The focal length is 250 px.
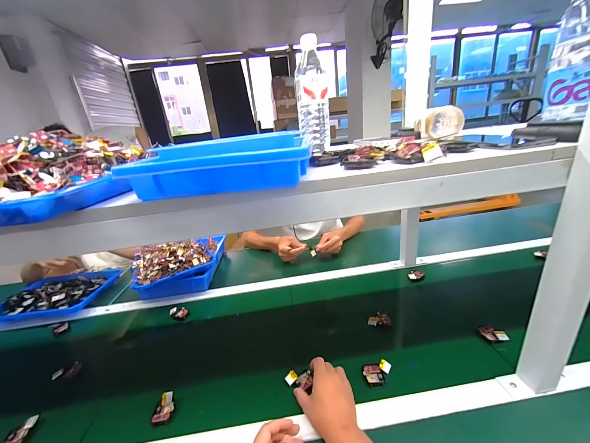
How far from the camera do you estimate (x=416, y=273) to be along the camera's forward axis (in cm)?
77.0

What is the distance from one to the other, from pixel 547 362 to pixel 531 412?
0.083 m

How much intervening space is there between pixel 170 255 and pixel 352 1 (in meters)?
2.500

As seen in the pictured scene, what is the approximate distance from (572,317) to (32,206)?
0.696 metres

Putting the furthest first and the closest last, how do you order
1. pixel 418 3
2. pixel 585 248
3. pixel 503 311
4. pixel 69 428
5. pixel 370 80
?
1. pixel 370 80
2. pixel 503 311
3. pixel 418 3
4. pixel 69 428
5. pixel 585 248

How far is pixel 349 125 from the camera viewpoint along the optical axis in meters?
2.665

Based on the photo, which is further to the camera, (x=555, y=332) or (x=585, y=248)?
(x=555, y=332)

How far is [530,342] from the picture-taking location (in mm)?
425

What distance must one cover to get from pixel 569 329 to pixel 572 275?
0.093m

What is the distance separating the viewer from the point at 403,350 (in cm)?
52.1

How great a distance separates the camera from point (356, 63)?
7.641ft

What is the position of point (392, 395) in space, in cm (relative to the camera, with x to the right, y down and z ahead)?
(18.1, 32.2, 46.7)

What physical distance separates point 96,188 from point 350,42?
263.3 cm

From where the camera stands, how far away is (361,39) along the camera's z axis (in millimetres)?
2191

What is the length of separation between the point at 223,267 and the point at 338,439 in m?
0.773

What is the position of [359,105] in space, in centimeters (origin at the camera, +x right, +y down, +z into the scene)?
(62.8, -113.8, 246.7)

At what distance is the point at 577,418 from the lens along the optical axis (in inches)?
15.33

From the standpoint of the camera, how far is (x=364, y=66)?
2.262 metres

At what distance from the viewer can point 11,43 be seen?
1799 mm

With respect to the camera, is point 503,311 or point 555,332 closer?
point 555,332

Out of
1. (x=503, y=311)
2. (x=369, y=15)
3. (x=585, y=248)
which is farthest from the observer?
(x=369, y=15)

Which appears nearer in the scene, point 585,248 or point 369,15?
point 585,248

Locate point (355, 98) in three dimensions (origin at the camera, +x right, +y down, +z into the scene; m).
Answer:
(0.593, -1.214, 2.484)
